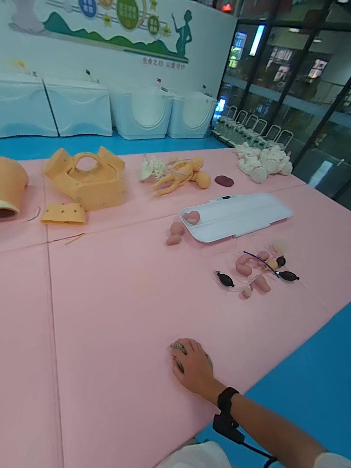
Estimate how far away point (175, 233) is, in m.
0.863
